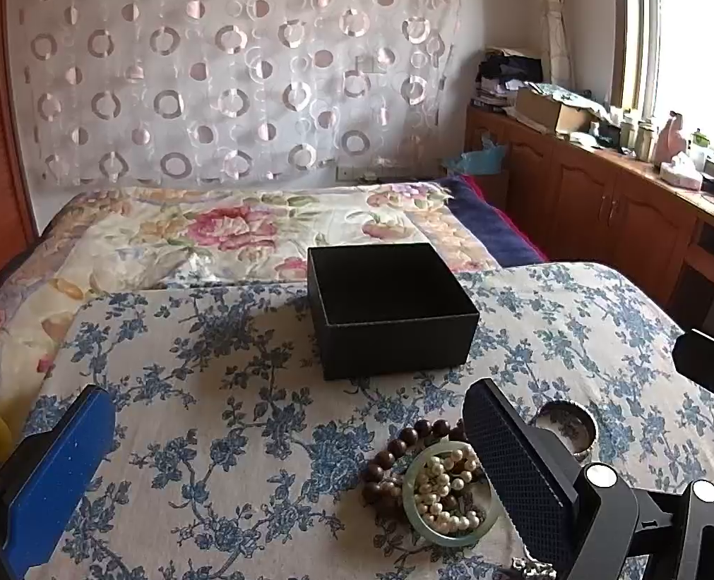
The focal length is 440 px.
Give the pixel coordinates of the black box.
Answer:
(390, 309)

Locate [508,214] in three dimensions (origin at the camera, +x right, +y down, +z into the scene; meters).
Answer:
(0.774, -0.368, 2.077)

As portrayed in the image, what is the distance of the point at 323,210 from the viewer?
139.6cm

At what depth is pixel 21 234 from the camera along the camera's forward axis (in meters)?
1.033

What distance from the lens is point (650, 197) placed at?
123.7 centimetres

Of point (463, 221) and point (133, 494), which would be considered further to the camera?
point (463, 221)

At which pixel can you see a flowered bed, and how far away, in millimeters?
(262, 228), 1265 millimeters

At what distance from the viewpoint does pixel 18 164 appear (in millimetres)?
993

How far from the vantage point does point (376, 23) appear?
6.216ft

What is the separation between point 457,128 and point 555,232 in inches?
35.50

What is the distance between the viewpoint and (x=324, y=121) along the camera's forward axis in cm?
211.3

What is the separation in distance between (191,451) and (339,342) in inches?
5.40

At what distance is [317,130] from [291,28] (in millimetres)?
551

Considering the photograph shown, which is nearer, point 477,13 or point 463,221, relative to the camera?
point 463,221

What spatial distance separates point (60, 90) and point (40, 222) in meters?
0.751

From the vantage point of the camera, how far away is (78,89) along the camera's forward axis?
5.379ft

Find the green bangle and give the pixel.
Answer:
(446,492)

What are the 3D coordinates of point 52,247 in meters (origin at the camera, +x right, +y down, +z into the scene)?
(-0.831, -0.109, 0.978)

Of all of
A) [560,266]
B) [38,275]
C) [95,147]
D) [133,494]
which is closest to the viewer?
[133,494]

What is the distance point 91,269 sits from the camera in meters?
0.915
